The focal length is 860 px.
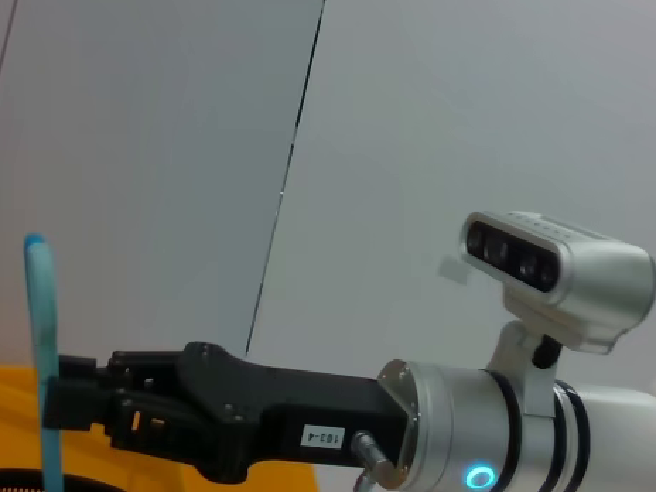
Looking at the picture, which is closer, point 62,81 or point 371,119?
point 62,81

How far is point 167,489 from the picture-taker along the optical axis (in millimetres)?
427

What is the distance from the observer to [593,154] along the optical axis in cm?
81.4

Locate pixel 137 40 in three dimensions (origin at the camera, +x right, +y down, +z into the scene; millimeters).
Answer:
(-147, -160, 662)

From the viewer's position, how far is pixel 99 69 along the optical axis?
630mm

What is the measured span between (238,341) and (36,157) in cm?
35.1

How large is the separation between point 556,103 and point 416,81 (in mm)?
140

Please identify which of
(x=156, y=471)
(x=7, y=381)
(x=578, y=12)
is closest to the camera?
(x=156, y=471)

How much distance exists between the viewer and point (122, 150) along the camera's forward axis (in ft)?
2.187

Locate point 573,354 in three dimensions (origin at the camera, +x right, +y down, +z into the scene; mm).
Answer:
(223, 98, 796)

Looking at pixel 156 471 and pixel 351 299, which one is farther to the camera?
pixel 351 299

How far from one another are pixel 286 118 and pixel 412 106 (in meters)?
0.130

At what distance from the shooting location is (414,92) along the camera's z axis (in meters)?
0.878

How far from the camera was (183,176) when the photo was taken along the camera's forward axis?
74.6cm

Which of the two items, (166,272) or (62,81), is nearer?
(62,81)

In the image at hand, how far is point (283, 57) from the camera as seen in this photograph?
86.6 centimetres

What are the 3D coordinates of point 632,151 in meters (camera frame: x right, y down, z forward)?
(0.278, -0.086, 0.803)

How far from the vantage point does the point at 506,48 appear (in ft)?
2.801

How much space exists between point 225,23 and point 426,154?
240 millimetres

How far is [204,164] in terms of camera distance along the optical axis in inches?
30.43

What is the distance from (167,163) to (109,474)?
0.333m

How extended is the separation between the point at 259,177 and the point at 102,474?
1.496 ft

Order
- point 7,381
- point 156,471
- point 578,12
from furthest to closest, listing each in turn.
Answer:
1. point 578,12
2. point 7,381
3. point 156,471
